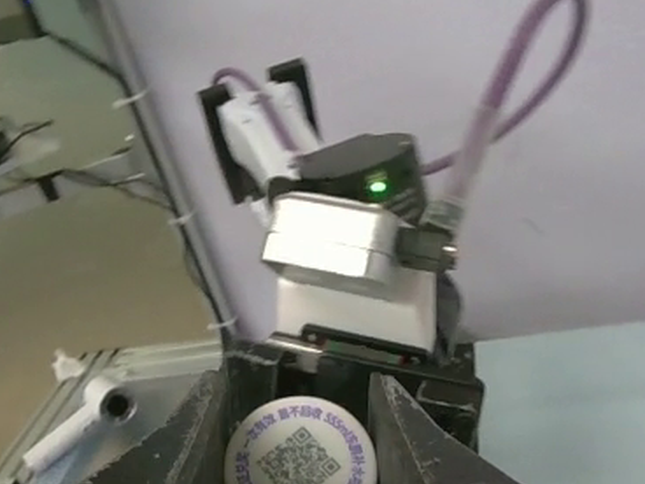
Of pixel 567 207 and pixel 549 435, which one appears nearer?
pixel 549 435

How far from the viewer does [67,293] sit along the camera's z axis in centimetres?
106.3

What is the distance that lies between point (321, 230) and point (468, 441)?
91 mm

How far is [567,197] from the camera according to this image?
806mm

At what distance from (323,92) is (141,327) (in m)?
0.491

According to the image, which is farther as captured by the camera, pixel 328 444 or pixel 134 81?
pixel 134 81

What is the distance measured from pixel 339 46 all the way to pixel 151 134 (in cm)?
24.3

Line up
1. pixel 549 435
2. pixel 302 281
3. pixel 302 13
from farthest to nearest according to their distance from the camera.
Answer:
pixel 302 13 > pixel 549 435 > pixel 302 281

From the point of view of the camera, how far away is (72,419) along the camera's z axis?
2.805 ft

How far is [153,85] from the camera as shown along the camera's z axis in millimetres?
828

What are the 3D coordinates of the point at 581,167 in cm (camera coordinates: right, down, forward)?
(29.2, -8.3, 78.9)

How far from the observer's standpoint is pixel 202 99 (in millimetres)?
565

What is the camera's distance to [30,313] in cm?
111.3

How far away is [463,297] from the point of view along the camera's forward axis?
890 millimetres

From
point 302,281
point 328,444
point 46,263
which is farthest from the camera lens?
point 46,263

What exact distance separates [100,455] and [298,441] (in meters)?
0.824

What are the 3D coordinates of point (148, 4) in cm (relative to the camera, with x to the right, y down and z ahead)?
(-19.5, -26.3, 78.5)

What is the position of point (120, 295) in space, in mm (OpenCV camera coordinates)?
(-308, 82, 1035)

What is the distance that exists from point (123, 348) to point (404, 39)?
2.105ft

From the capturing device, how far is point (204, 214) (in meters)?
0.895

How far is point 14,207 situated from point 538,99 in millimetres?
626

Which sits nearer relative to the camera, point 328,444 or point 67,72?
point 328,444

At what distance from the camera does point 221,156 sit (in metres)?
0.563
